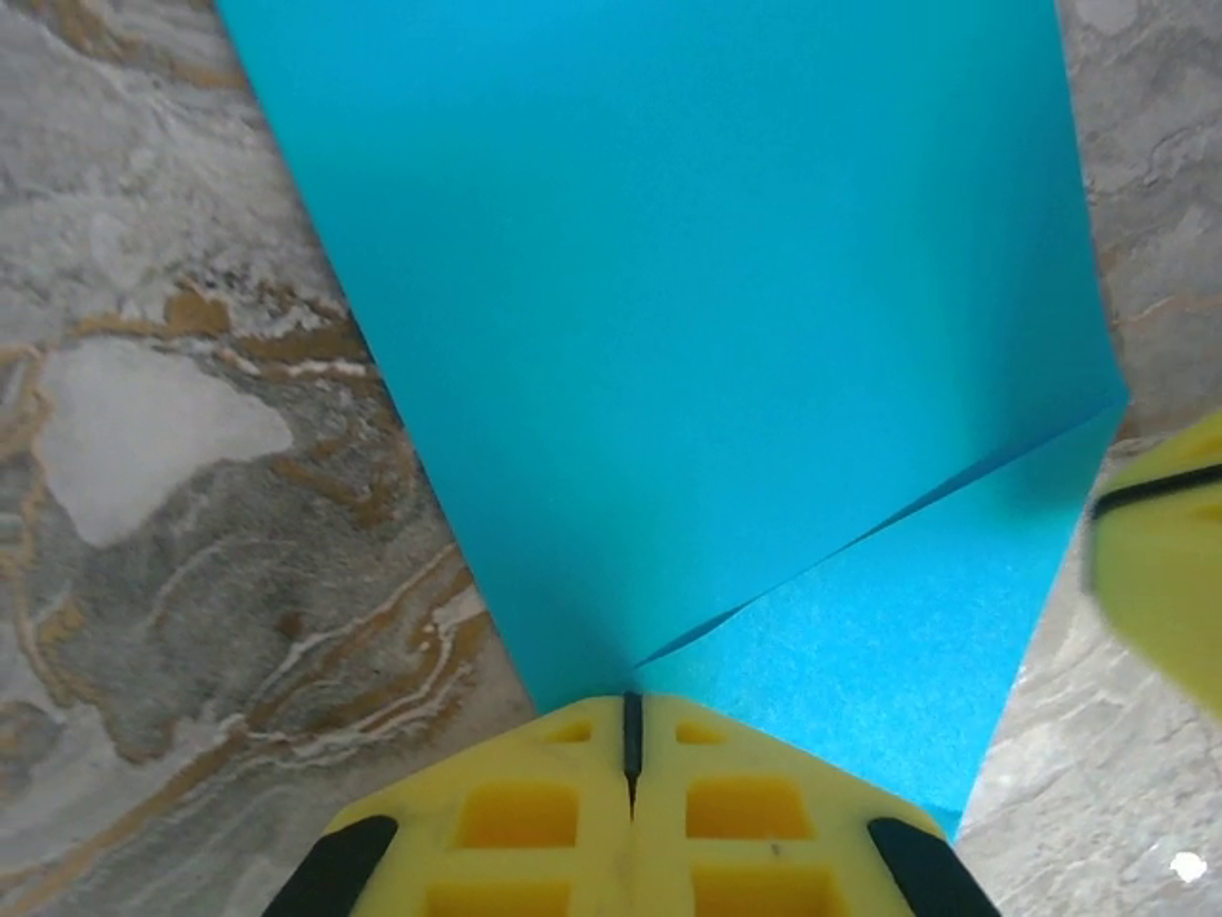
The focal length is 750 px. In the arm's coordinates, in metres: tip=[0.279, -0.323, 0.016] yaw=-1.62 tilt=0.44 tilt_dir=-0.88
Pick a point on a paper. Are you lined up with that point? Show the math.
Paper: at (711, 281)
Going straight down, the gripper lands at: (624, 732)
Offset right in the picture ≈ 0.011 m
Offset up in the picture ≈ 0.056 m
Picture right, in the arm's axes = (cos(yaw), sin(yaw)) = (cos(-1.62), sin(-1.62)) = (-0.049, -0.999)
Picture up, in the arm's axes = (-sin(yaw), cos(yaw)) = (0.999, -0.049)
Move = offset right · picture right + offset up · picture up = 0.011 · (-0.049, -0.999) + 0.056 · (0.999, -0.049) = (0.055, -0.014) m
New position = tip + move = (0.279, -0.323) + (0.055, -0.014) = (0.334, -0.337) m
Length of the move = √(0.055² + (-0.014)²) = 0.057 m
Lined up (within 0.02 m)? 0.057 ≥ 0.02, so no
